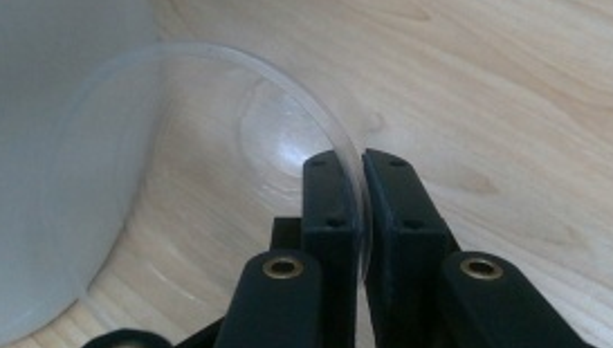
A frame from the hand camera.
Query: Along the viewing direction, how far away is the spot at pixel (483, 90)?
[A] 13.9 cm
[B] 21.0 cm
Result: B
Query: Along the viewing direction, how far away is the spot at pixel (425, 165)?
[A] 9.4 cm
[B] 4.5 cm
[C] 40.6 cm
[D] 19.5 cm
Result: D
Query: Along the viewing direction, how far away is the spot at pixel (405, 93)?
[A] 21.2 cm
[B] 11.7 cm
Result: A
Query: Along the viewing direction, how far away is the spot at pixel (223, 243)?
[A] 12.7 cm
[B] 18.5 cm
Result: B
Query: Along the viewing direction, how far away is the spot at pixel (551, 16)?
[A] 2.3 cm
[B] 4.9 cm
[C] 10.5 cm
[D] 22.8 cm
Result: D
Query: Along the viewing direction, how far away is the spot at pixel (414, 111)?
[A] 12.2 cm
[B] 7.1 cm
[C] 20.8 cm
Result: C
